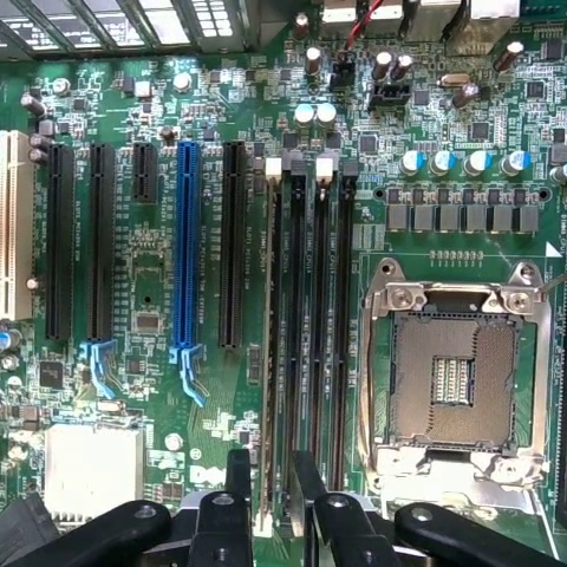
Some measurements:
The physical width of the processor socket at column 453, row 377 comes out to 78 mm.
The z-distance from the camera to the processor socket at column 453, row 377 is 199 mm.
